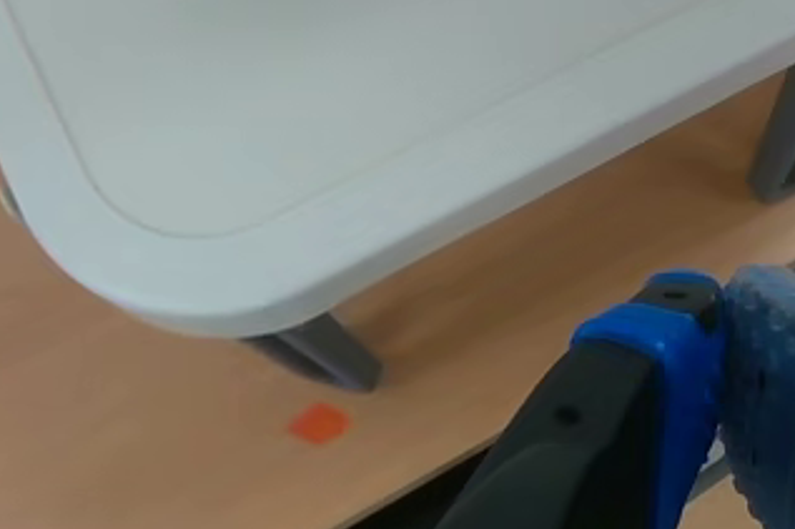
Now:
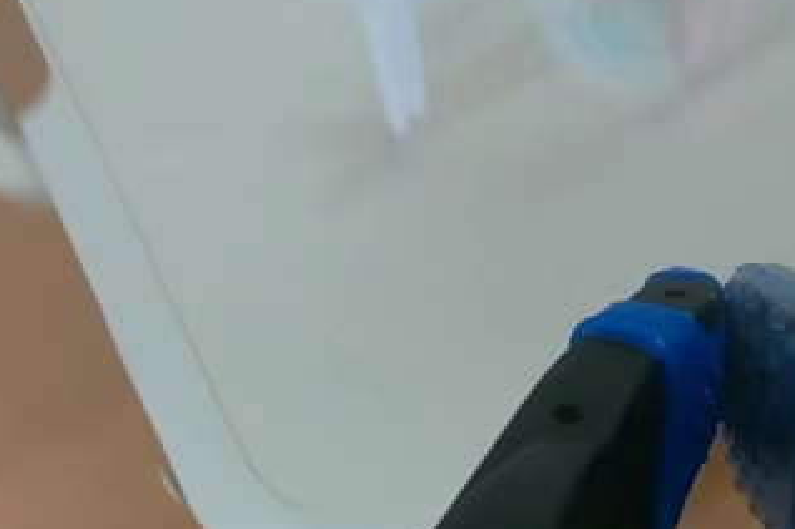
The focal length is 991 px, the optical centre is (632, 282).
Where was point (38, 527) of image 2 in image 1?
out of view
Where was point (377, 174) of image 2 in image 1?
out of view
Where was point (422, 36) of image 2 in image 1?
out of view
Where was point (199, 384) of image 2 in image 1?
[38, 95]
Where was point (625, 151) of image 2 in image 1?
out of view
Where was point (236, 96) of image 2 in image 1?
out of view
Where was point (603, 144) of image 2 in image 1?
out of view
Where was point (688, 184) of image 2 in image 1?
out of view
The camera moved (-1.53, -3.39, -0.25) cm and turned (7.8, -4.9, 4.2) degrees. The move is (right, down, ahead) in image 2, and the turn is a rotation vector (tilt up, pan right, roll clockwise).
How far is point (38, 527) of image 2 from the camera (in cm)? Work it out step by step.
Match in image 1: out of view, so can't triangulate
Depth ≈ 52.0 cm
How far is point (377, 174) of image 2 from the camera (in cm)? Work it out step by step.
Match in image 1: out of view, so can't triangulate
Depth ≈ 32.9 cm
